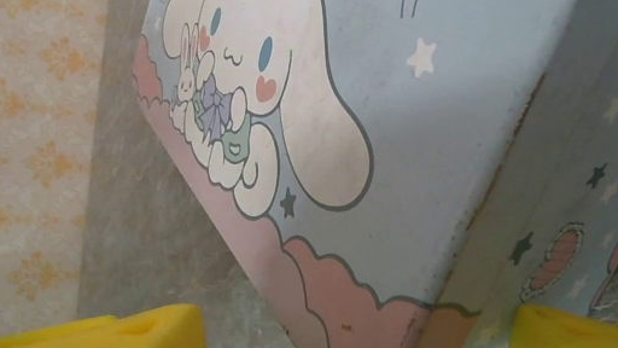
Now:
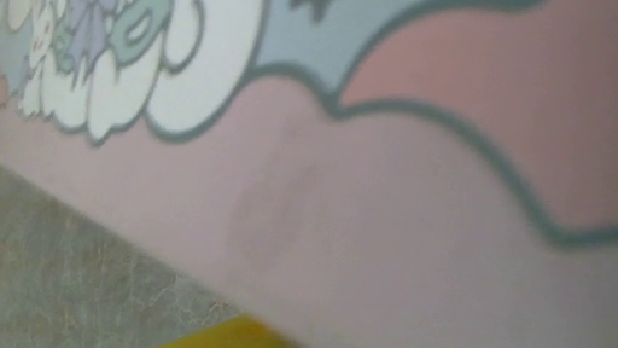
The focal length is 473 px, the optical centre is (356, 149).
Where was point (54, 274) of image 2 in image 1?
[151, 229]
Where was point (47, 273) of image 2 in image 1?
[144, 232]
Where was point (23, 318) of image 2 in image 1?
[126, 277]
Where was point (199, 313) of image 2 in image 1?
hidden
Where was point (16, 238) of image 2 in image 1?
[113, 224]
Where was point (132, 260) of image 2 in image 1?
hidden
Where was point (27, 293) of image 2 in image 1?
[127, 257]
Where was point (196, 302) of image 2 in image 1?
hidden
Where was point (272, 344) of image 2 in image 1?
on the gripper
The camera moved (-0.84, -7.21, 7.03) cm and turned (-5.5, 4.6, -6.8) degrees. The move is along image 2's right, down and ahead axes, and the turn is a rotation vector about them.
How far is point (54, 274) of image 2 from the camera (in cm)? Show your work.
Match in image 1: (151, 229)
Lens distortion: small
With the camera's turn undone = (151, 229) rotated by (5.5, -4.6, 6.8) degrees = (101, 157)
Shift in y = 157 - 274 = -117 px
Pixels from centre = 157 - 149 = 8 px
Depth = (focal length · move down - pixels from centre · move ahead) / shift = (473 · (-7.21) - 8 · 7.03) / (-117) = (-3410.33 - 56.24) / (-117) = -3466.57 / (-117) = 29.6 cm
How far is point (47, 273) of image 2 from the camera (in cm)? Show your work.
Match in image 1: (144, 232)
Lens distortion: small
With the camera's turn undone = (144, 232) rotated by (5.5, -4.6, 6.8) degrees = (93, 160)
Shift in y = 160 - 273 = -113 px
Pixels from centre = 160 - 149 = 11 px
Depth = (focal length · move down - pixels from centre · move ahead) / shift = (473 · (-7.21) - 11 · 7.03) / (-113) = (-3410.33 - 77.33) / (-113) = -3487.66 / (-113) = 30.9 cm
